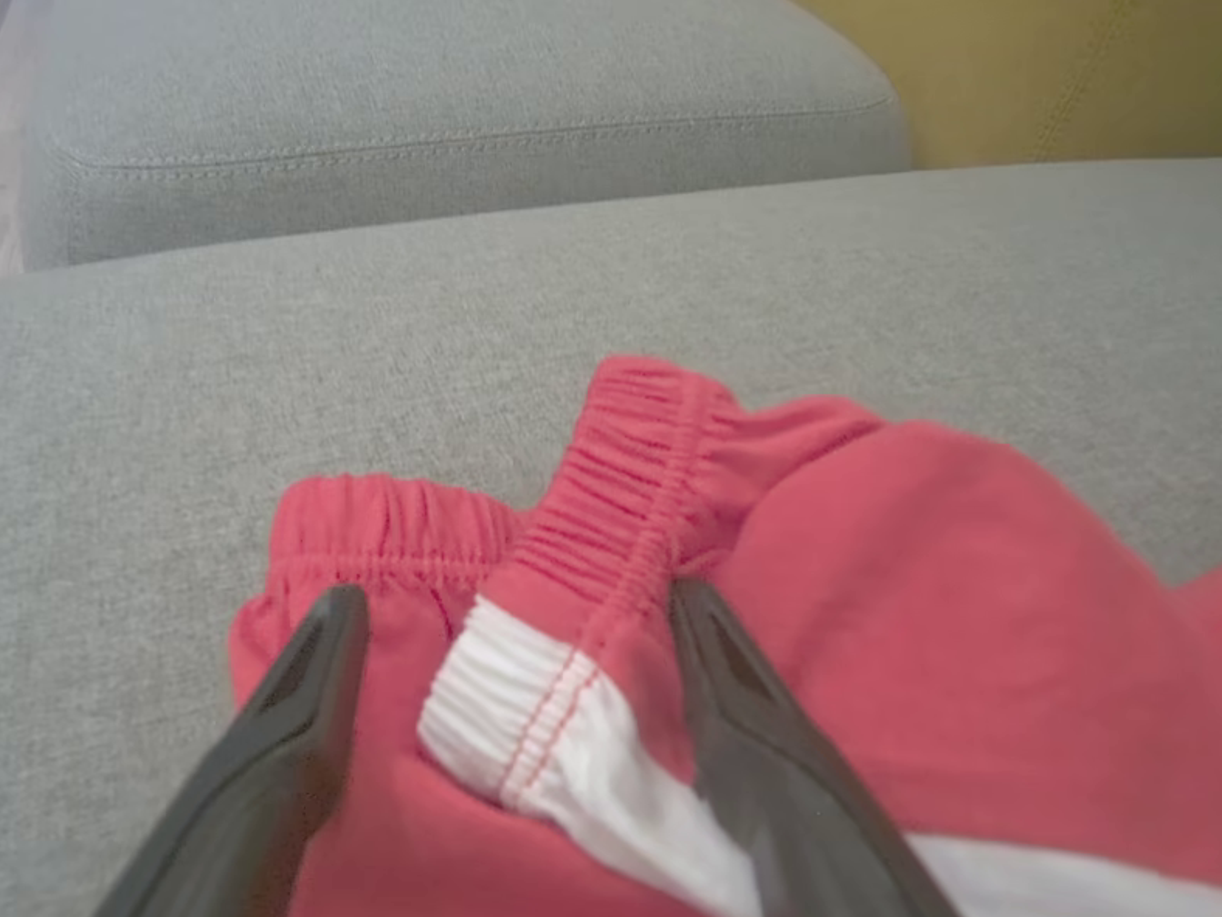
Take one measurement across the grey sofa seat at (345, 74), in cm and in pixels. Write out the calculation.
Actual size ≈ 50.0 cm
Opposite edges: (33, 110), (816, 21)
Size in the image = √((816 − 33)² + (110 − 21)²) = 788 px
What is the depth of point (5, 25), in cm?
142.8
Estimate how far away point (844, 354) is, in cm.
20.1
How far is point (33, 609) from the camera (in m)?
0.143
